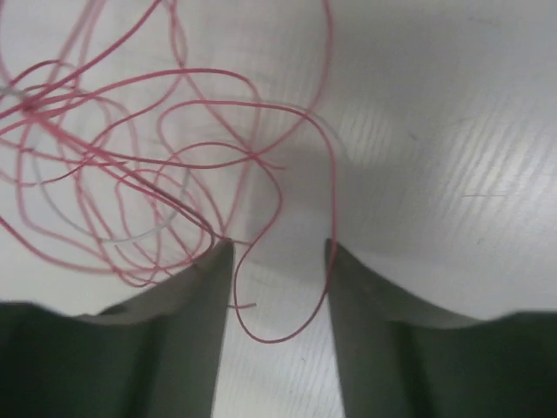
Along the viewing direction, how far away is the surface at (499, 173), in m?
Approximately 0.126 meters.
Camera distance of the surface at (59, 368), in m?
Approximately 0.040 meters.
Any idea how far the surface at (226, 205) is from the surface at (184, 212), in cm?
Approximately 2.5 centimeters.
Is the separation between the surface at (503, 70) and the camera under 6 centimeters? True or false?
False.
